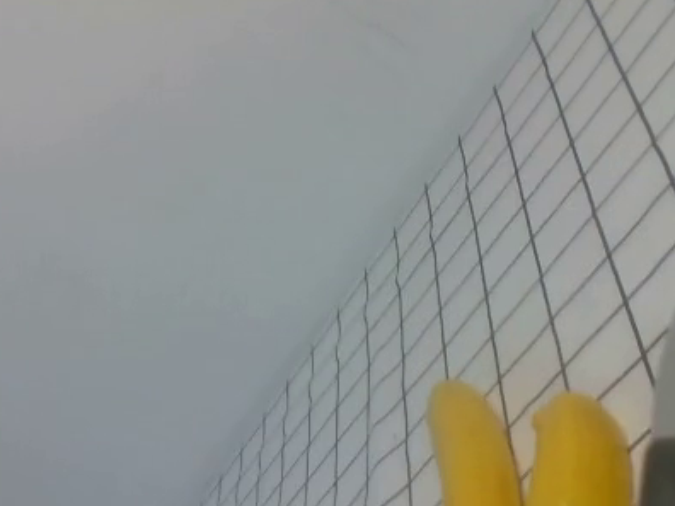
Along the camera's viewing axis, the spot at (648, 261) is 49.9 cm out.
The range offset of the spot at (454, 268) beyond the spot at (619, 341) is 22.5 cm.
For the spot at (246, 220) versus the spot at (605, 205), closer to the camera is the spot at (605, 205).
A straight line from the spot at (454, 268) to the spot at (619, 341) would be 23.4 cm long.
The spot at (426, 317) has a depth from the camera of 72.3 cm.
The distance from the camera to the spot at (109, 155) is 80.6 cm.
